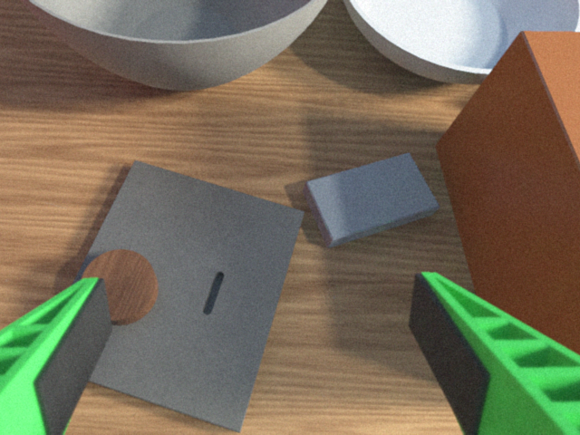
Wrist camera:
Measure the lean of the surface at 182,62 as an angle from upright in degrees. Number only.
15

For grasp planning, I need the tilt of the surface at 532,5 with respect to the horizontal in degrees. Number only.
46

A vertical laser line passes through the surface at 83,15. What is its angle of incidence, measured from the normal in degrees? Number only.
53

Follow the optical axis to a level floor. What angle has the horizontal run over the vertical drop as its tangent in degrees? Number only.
27

